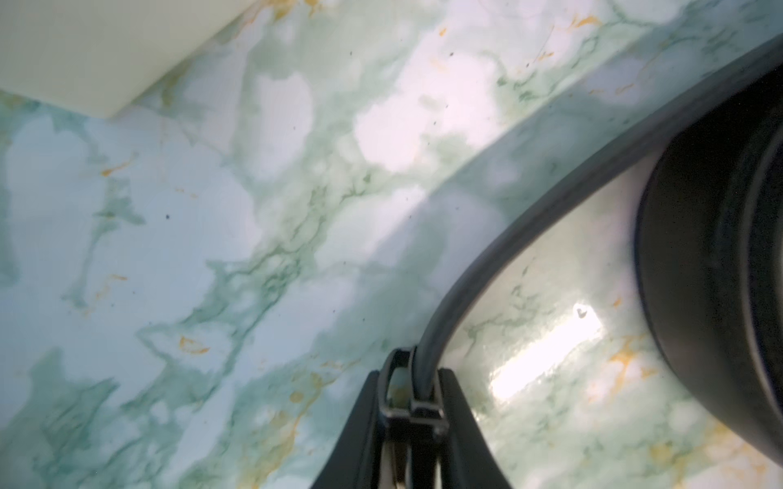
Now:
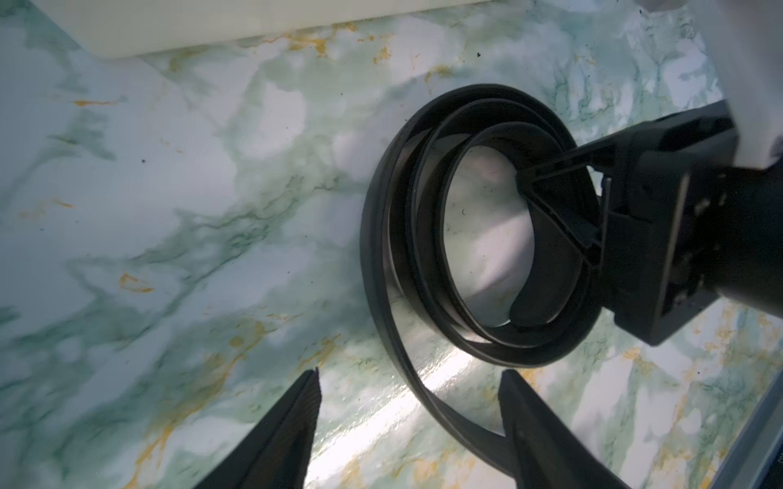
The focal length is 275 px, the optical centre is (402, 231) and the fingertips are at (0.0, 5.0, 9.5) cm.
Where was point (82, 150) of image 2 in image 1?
[120, 220]
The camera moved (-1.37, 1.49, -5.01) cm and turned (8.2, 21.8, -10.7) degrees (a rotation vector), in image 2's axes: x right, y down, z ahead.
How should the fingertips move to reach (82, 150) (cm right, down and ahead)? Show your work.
Match in image 1: (120, 220)
Lens distortion: small
Corrected for the turn = (120, 220) rotated by (-8.2, -21.8, 10.7) degrees = (-239, 159)
Parallax in x = -239 - 82 = -321 px
Pixels from centre = -239 - 402 = -641 px
Depth = (focal length * move right - pixels from centre * move ahead) / parallax = (275 * (-1.37) - (-641) * (-5.01)) / (-321) = (-376.75 - 3211.41) / (-321) = -3588.16 / (-321) = 11.2 cm
Right of the camera ≈ -13.1 cm
Down from the camera ≈ -3.1 cm
From the fingertips = (right, down, depth) - fingertips = (-13.1, -3.1, 11.2) - (0.0, 5.0, 9.5) = (-13.1, -8.1, 1.7) cm
Is that point where the fingertips would close? no
